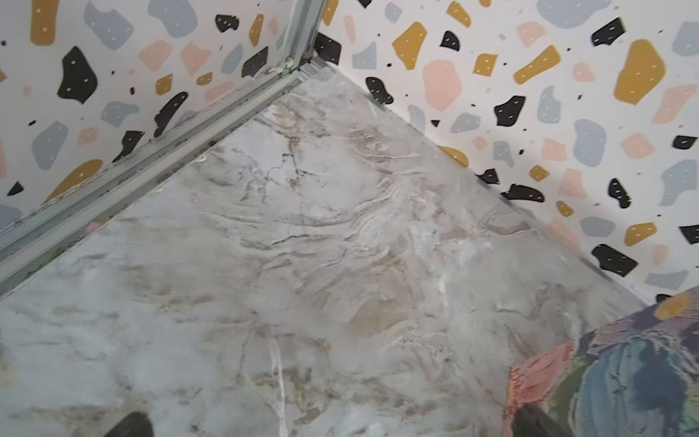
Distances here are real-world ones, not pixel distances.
distance from point (x=171, y=114) to point (x=179, y=128) is roughly 0.8 inches
Going straight from point (x=343, y=10) to point (x=578, y=170) covers 14.5 inches.
Looking at point (x=450, y=82) and point (x=171, y=114), what sits nearer the lens is point (x=171, y=114).
From the camera's viewpoint, the closer of point (x=343, y=10) and point (x=179, y=128) is point (x=179, y=128).
The distance between the camera and point (x=388, y=116) comes out to 20.0 inches.
Point (x=578, y=170) appears at a camera distance of 19.2 inches.
